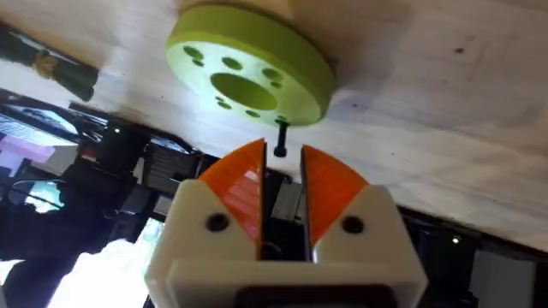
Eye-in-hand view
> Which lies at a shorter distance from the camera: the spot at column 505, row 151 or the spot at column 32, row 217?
the spot at column 505, row 151
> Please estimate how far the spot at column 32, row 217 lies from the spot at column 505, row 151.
50.3 cm
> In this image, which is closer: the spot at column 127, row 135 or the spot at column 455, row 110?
the spot at column 455, row 110
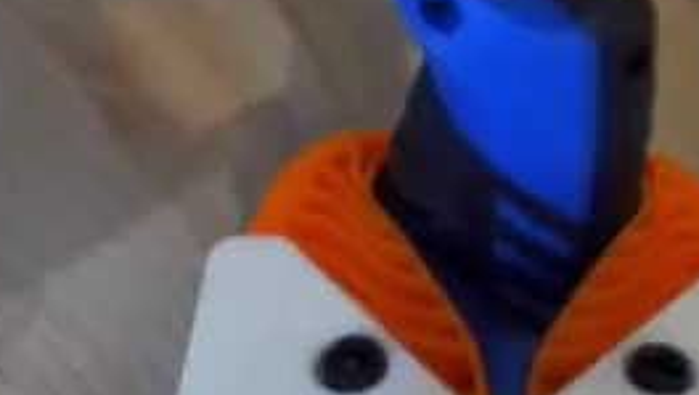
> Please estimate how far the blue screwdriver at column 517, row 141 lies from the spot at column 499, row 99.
0.8 cm
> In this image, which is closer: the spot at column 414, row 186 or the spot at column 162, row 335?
the spot at column 414, row 186
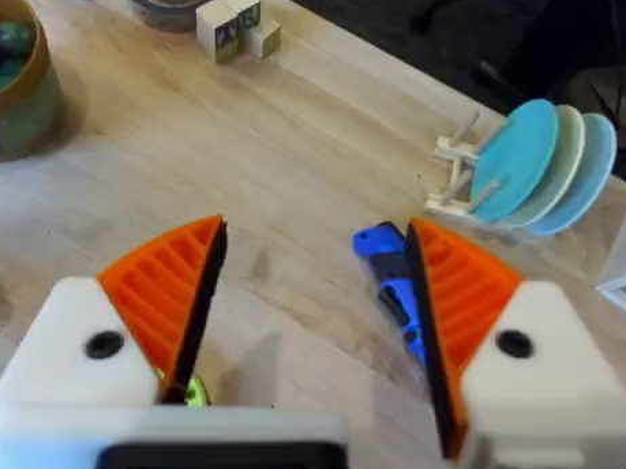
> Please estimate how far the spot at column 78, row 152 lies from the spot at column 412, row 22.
148.2 cm
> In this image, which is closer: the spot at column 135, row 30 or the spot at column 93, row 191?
the spot at column 93, row 191
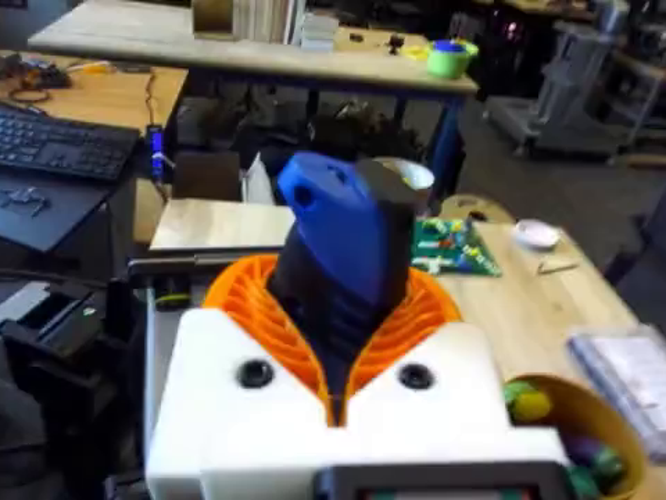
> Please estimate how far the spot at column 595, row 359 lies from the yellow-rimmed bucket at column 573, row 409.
17.1 cm
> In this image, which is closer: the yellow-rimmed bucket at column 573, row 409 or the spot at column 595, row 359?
the yellow-rimmed bucket at column 573, row 409
